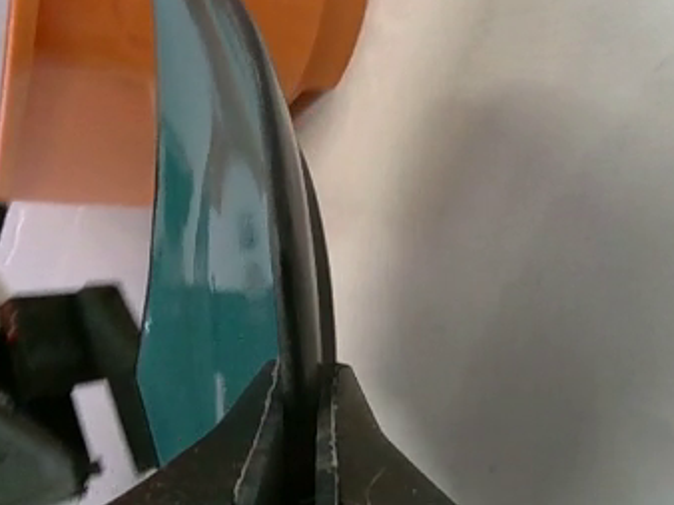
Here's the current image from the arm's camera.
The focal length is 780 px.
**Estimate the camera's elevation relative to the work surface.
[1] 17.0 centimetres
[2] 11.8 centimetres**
[1]

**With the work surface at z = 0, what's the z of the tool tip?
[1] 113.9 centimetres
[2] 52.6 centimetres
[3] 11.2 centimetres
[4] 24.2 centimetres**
[3]

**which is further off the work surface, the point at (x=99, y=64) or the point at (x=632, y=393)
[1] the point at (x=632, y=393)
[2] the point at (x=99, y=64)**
[2]

